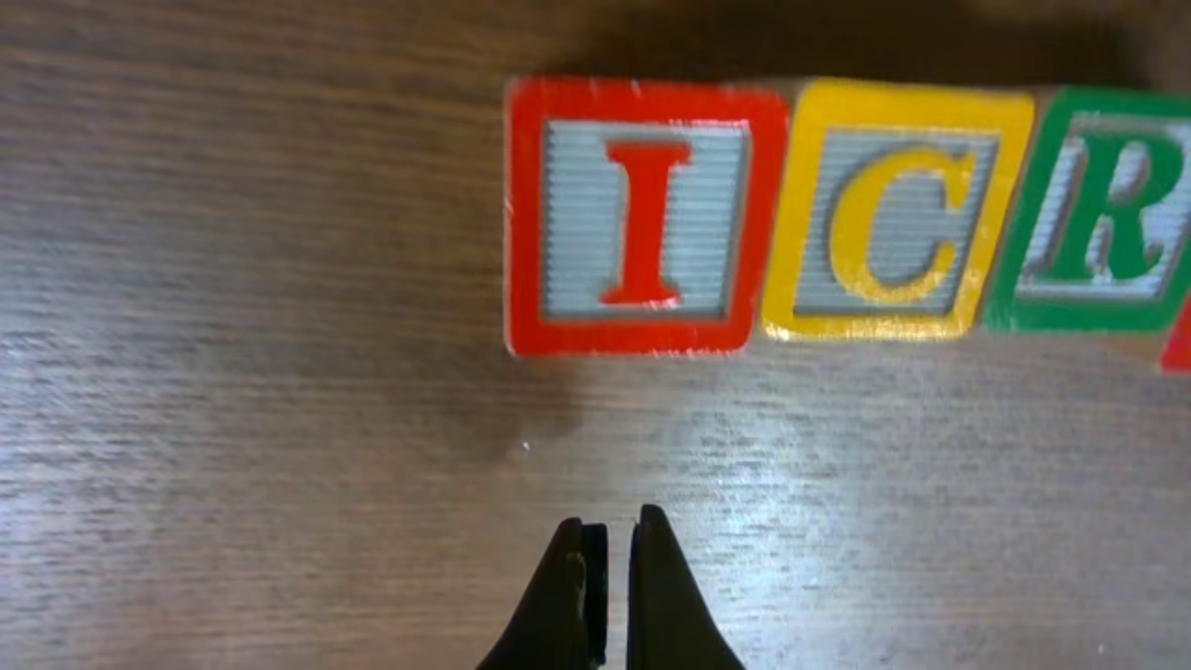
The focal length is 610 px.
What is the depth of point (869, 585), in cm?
13.6
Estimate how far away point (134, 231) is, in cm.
8.7
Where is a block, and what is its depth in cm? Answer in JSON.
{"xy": [907, 151], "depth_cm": 6.9}
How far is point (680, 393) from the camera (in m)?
0.111
